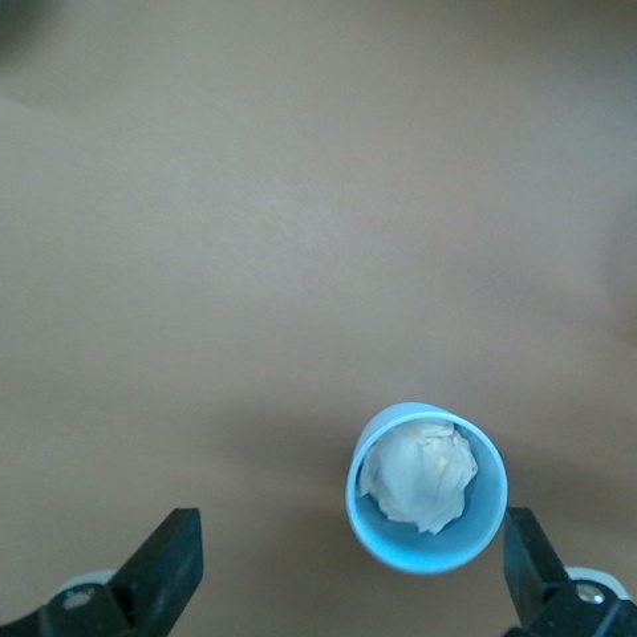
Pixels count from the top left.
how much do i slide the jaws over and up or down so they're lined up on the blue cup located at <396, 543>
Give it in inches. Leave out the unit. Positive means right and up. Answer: 0.6, -2.6
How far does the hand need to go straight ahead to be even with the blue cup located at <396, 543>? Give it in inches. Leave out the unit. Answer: 4.3
